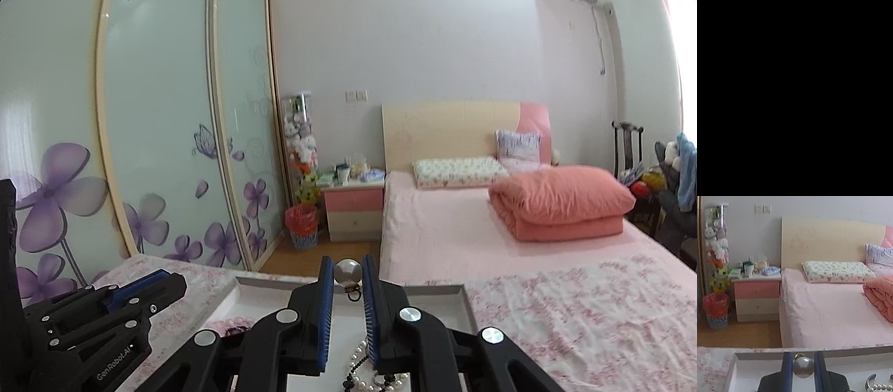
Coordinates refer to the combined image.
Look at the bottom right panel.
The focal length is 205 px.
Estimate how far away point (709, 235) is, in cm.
174.9
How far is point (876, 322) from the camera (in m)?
1.184
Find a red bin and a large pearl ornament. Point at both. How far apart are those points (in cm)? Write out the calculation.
Red bin: pixel (715, 310), depth ≈ 178.3 cm
Large pearl ornament: pixel (803, 368), depth ≈ 12.5 cm
Offset across the image ≈ 81.8 cm
Depth offset = 178.3 − 12.5 = 165.8 cm
Total distance = √(offset across the image² + depth offset²) = √(81.8² + 165.8²) = 184.9 cm
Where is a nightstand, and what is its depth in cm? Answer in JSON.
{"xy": [756, 296], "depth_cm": 191.5}
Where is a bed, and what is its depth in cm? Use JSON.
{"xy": [837, 308], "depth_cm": 134.0}
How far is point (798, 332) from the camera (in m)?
1.074
